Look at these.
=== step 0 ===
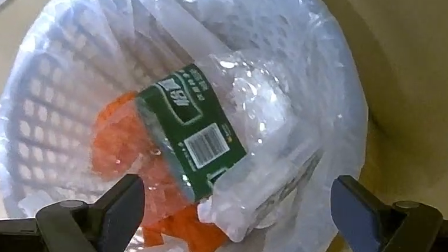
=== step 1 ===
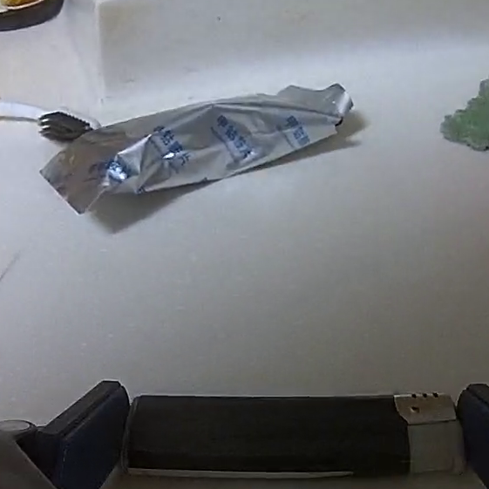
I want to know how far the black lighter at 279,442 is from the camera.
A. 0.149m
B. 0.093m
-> A.
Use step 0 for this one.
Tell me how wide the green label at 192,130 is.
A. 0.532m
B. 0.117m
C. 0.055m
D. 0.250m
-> C.
